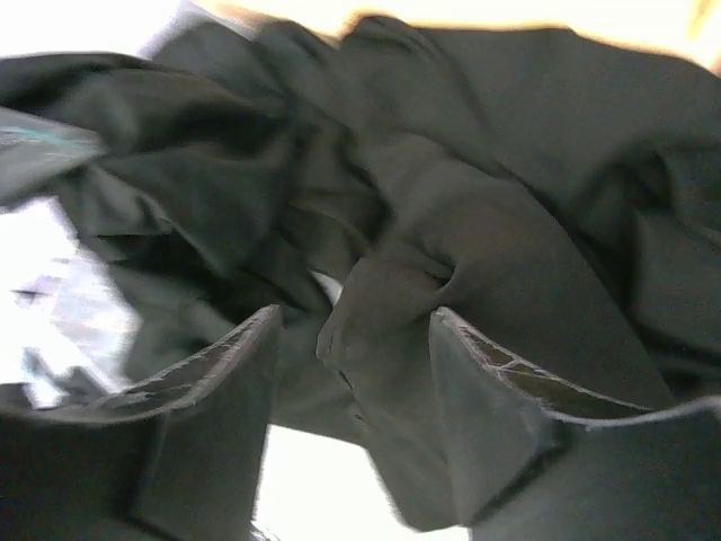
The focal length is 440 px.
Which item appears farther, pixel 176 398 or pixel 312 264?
pixel 312 264

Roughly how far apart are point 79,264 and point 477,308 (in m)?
0.60

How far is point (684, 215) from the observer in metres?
0.24

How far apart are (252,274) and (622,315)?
0.28 m

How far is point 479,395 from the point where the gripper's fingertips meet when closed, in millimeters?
64

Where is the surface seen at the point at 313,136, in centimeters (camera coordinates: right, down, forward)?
(-4.0, -11.7, 38.2)

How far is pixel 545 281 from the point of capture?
0.806 feet

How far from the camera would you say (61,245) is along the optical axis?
0.65 metres

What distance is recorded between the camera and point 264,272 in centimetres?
37.7

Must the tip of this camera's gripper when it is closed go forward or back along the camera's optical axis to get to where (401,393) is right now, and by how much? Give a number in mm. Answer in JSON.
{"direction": "forward", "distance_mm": 94}

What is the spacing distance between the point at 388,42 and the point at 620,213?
0.745 feet

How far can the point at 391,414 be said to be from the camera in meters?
0.25

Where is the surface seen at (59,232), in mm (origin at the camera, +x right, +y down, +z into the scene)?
(-457, -60, 661)

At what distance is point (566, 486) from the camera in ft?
0.19

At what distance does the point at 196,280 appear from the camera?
0.39 meters

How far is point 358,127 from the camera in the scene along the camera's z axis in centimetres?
35.3

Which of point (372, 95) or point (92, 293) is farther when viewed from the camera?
point (92, 293)

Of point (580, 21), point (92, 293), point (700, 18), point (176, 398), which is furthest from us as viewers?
point (92, 293)

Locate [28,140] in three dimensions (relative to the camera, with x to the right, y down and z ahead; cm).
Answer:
(-17.4, -6.9, 22.9)

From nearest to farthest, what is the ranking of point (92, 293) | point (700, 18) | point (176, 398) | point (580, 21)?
point (176, 398) → point (700, 18) → point (580, 21) → point (92, 293)

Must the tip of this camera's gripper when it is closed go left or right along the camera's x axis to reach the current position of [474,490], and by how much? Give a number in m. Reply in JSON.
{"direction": "right", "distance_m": 0.027}

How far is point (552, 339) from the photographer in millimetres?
236

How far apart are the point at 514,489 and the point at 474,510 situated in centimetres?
2.9

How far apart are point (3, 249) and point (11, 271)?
0.04 meters

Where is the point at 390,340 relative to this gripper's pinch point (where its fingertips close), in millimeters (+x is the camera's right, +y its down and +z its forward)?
(18, 20, 85)

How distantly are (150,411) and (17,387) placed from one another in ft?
1.64

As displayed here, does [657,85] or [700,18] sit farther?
[700,18]
